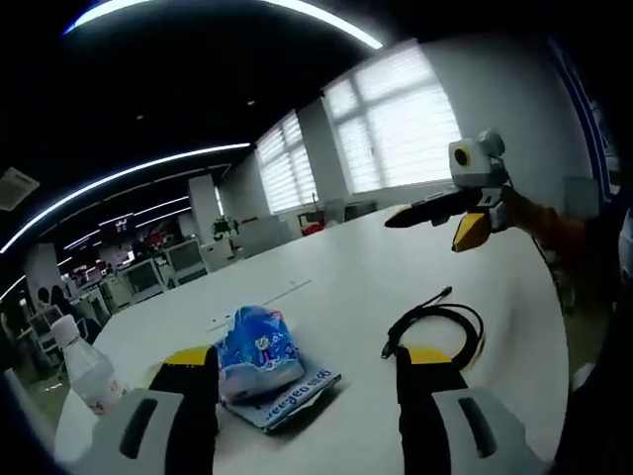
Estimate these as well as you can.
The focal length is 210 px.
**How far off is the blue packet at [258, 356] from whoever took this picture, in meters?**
Approx. 0.212 meters

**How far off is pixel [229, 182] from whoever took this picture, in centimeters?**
Approx. 618.2 centimeters

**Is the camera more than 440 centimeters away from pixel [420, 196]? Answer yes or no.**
No

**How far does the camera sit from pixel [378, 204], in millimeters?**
Approx. 2612 millimeters

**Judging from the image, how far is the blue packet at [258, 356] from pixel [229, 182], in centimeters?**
Approx. 691.5 centimeters

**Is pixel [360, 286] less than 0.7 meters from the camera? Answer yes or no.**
Yes

